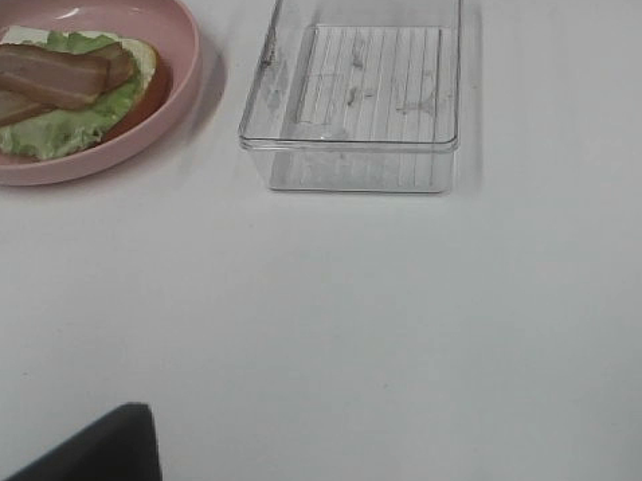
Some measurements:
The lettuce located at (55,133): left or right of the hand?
Looks like left.
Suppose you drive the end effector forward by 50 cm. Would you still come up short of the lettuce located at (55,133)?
no
